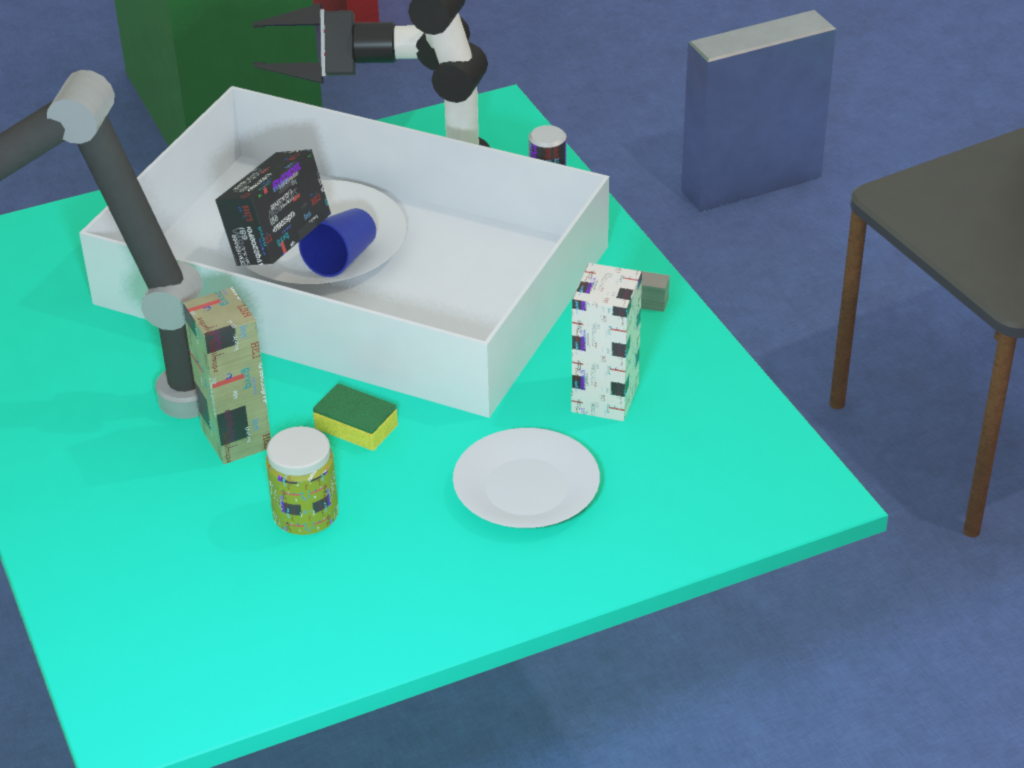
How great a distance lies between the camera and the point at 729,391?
258.1 centimetres

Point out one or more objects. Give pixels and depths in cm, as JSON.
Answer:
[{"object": "cup", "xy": [337, 242], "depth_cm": 280.8}, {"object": "plate", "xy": [526, 477], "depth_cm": 245.6}]

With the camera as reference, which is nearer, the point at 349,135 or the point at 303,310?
the point at 303,310

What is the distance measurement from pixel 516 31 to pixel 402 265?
197.0cm

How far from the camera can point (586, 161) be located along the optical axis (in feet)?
13.874

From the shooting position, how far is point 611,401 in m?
2.523

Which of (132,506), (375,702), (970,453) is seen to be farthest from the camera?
(970,453)

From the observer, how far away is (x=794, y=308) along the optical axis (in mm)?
3833

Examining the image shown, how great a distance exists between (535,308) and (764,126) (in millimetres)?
1543

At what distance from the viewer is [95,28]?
4686 millimetres

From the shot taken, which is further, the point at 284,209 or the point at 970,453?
the point at 970,453

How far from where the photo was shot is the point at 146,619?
2.289 m

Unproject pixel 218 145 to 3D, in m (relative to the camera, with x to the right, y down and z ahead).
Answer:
(-0.432, -0.351, 2.941)

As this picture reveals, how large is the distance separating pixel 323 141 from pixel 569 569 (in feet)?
2.913

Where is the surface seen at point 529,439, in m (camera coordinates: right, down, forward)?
(0.022, 0.069, 2.493)

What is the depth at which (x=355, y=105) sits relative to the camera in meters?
4.411

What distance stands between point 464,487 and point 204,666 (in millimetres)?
394

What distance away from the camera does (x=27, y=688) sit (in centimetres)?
312.9
